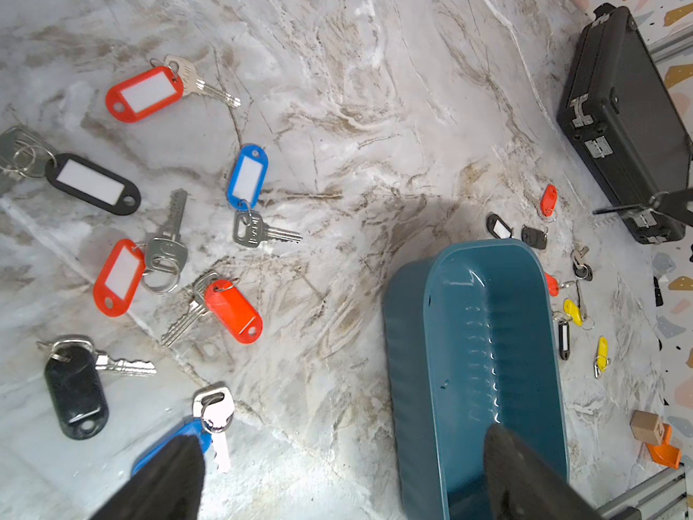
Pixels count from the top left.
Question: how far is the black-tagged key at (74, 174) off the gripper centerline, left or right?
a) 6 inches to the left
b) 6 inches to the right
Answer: a)

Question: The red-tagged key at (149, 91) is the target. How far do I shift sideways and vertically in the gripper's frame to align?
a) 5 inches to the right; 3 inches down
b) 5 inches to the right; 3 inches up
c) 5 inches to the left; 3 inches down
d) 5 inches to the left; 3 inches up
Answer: d)

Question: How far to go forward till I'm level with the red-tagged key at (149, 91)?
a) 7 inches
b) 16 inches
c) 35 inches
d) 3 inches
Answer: a)

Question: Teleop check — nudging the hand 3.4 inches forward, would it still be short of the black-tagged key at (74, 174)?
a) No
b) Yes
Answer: b)

